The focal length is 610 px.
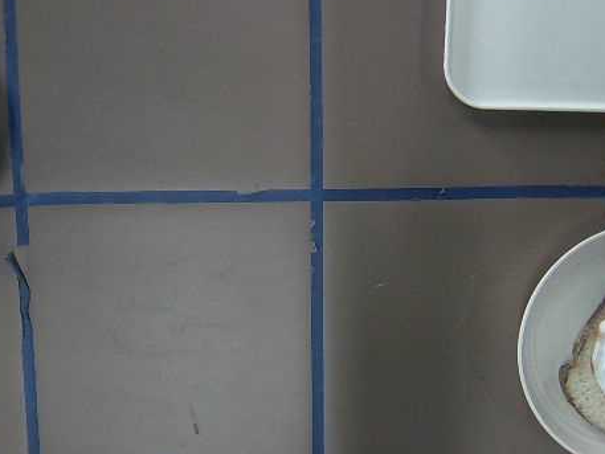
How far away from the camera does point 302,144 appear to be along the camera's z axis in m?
0.494

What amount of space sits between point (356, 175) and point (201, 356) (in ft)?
0.643

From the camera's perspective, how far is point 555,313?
0.490m

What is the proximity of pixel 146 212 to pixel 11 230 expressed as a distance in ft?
0.368

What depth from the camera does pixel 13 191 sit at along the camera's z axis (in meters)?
0.502

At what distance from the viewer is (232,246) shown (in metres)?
0.500

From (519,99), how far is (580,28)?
0.071 metres

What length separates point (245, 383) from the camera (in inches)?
19.92

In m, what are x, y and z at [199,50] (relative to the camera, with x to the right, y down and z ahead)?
(-0.081, -0.139, 0.492)

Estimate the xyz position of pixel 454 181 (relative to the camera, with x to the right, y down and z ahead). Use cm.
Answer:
(12.2, -3.6, 49.3)

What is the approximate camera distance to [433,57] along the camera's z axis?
1.600 feet

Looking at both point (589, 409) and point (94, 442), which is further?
point (94, 442)

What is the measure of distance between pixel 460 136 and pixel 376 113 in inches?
2.71

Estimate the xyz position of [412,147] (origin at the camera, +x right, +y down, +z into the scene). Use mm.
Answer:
(88, -63, 492)

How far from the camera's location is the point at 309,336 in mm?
503

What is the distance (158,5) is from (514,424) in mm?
445

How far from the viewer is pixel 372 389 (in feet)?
1.653

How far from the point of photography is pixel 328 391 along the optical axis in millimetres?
505

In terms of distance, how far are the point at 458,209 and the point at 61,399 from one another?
0.364 metres
